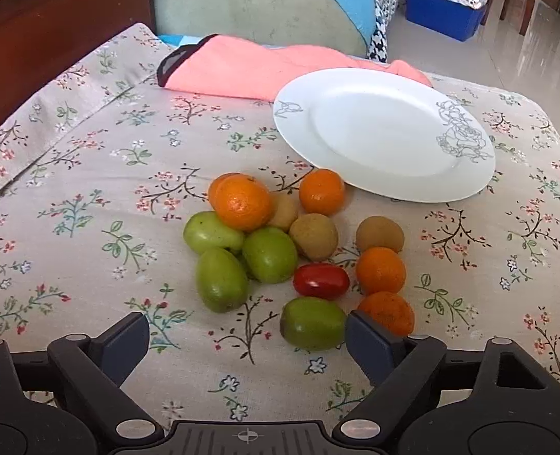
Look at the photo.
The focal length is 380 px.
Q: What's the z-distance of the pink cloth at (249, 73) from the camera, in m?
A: 0.362
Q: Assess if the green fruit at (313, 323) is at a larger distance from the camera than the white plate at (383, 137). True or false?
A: False
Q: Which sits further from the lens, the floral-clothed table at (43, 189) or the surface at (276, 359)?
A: floral-clothed table at (43, 189)
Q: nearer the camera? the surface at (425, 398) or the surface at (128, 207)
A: surface at (425, 398)
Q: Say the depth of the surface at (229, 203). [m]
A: 0.208
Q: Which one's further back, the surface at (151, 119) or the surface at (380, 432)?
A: surface at (151, 119)
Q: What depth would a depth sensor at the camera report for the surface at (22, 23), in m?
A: 0.267
